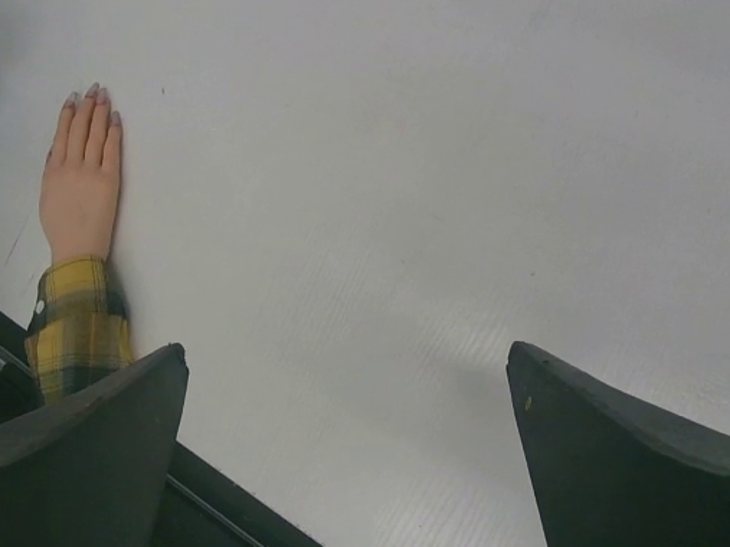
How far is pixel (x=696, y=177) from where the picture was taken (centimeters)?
39.3 cm

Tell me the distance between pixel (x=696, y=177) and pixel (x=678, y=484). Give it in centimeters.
38.0 cm

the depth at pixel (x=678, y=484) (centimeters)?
7.5 cm

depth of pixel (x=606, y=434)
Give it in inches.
3.7 in

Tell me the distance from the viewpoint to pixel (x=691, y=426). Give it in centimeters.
9.2 cm

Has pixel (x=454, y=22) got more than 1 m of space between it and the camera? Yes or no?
no

